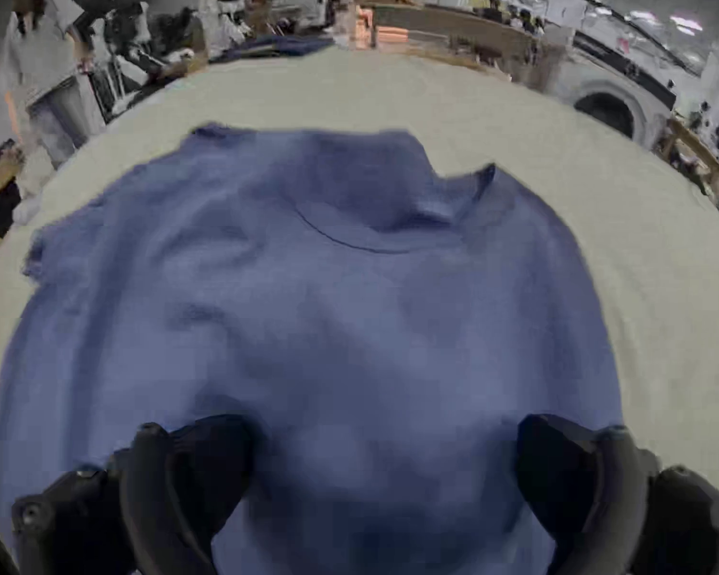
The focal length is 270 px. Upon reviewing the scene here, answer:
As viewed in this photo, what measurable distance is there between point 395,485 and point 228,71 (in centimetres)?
73.7

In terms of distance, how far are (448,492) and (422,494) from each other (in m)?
0.012

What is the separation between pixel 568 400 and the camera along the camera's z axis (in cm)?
10.6

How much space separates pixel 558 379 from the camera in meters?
0.118

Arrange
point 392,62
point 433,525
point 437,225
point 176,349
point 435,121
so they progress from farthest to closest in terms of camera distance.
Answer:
point 392,62 > point 435,121 > point 437,225 > point 176,349 > point 433,525

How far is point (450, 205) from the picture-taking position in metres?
0.171

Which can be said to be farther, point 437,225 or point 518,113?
point 518,113

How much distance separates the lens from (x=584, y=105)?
0.714 metres

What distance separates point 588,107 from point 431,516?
4.703 ft

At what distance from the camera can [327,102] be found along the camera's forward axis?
0.302 meters

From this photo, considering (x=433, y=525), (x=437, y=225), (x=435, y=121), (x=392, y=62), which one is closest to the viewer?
(x=433, y=525)

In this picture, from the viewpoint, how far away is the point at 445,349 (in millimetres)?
130

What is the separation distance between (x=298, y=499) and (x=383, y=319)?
0.097 meters

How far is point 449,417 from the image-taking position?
0.113 m

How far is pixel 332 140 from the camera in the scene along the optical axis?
179 millimetres

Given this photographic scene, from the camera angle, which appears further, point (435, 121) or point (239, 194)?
point (435, 121)

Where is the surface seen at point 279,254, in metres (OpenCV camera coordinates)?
(-0.048, -0.020, 0.160)

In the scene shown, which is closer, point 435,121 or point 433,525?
point 433,525

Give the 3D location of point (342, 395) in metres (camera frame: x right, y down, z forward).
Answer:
(-0.008, 0.050, 0.119)

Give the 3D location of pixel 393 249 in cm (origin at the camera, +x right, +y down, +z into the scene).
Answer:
(2.0, -2.3, 16.2)

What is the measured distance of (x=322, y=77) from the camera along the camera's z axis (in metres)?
0.371

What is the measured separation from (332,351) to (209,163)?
0.191 m

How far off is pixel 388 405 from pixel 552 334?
102mm
